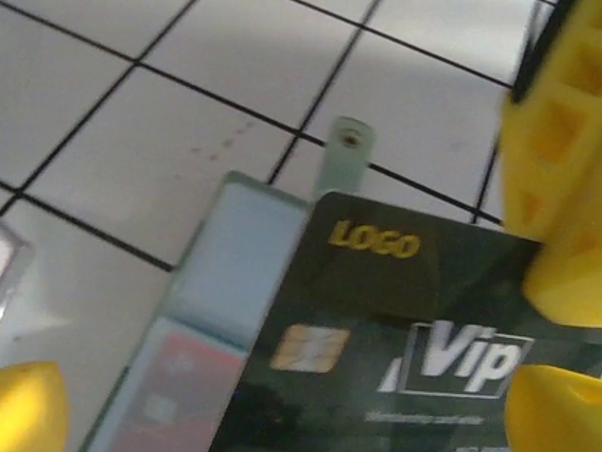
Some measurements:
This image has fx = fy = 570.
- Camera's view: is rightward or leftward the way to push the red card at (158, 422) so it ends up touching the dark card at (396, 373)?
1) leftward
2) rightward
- 2)
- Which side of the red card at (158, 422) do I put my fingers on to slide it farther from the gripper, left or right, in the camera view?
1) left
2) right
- 2)
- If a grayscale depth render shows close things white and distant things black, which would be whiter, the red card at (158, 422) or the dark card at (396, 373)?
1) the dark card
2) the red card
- 1)
